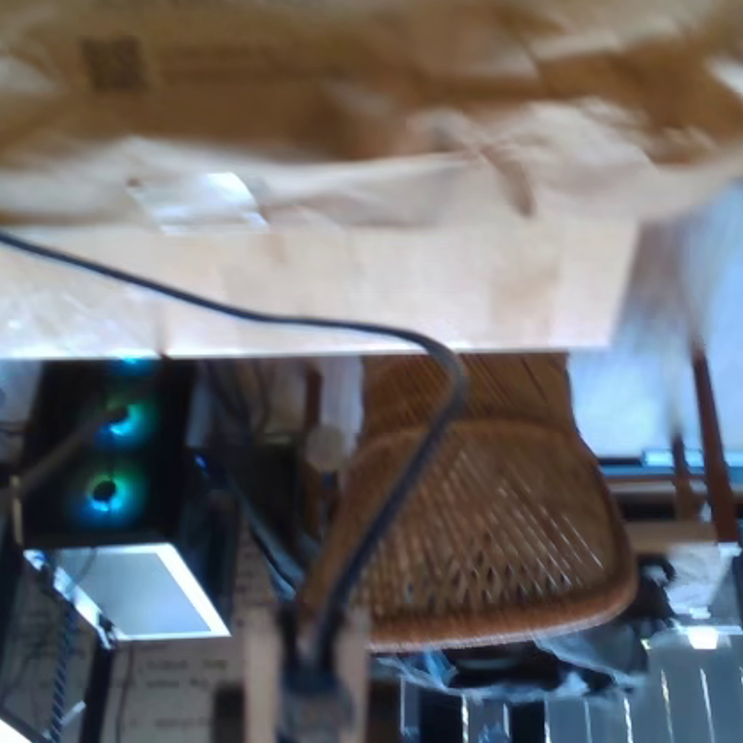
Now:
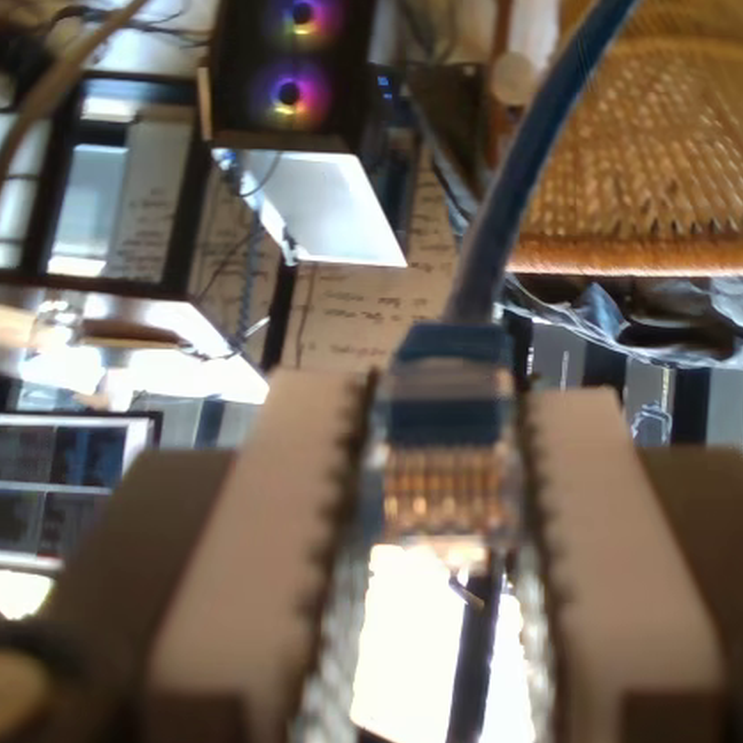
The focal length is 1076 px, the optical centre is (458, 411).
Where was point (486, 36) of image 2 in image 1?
[299, 408]
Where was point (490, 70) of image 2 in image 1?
[304, 441]
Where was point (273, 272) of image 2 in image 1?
[90, 650]
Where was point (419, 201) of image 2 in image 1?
[241, 560]
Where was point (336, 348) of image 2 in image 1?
[160, 722]
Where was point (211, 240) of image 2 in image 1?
[24, 622]
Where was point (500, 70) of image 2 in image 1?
[314, 441]
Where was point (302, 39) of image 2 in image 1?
[118, 438]
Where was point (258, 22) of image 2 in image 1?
[73, 425]
